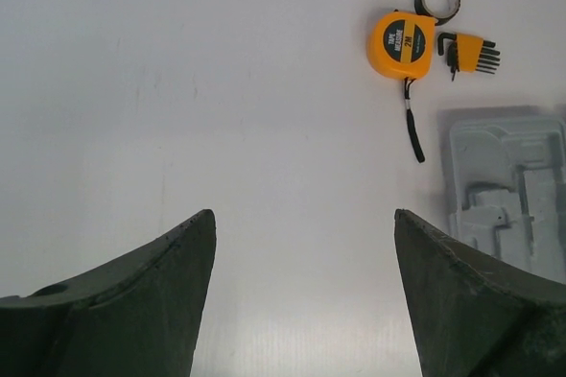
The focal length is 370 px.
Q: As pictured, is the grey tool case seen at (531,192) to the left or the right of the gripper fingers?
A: Right
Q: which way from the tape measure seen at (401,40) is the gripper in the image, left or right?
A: Left
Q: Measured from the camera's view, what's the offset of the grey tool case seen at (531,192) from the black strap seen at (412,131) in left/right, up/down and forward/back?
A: Right 11.3 cm, down 5.7 cm and forward 0.1 cm
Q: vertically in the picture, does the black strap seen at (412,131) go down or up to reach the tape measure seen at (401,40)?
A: Up
